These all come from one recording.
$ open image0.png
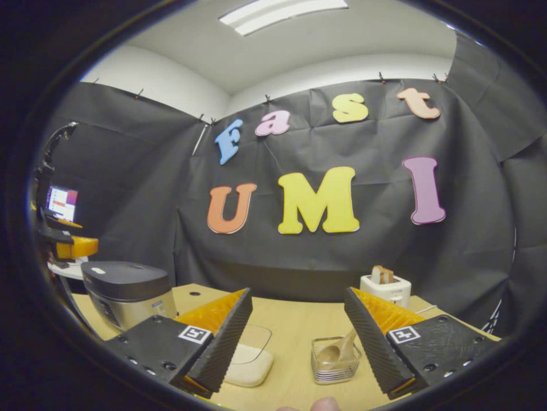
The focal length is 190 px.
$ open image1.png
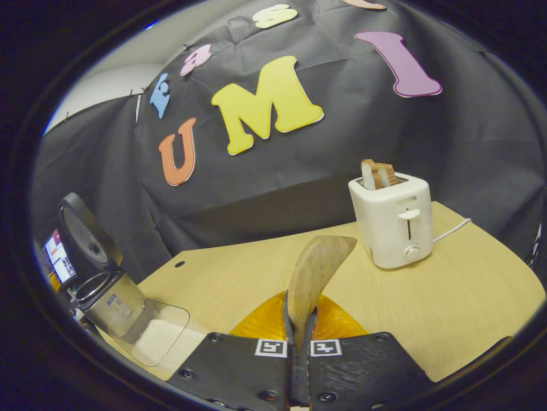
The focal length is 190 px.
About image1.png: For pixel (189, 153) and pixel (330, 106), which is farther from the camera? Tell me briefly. Of the two, pixel (189, 153) and pixel (330, 106), the farther is pixel (189, 153).
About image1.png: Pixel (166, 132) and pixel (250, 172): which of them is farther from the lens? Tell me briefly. Given pixel (166, 132) and pixel (250, 172), the farther one from the lens is pixel (166, 132).
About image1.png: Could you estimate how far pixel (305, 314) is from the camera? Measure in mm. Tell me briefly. Looking through the camera, pixel (305, 314) is about 93 mm away.
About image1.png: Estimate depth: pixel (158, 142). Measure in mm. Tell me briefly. The depth of pixel (158, 142) is 872 mm.
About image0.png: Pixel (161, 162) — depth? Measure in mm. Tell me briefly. The camera sees pixel (161, 162) at a depth of 1211 mm.
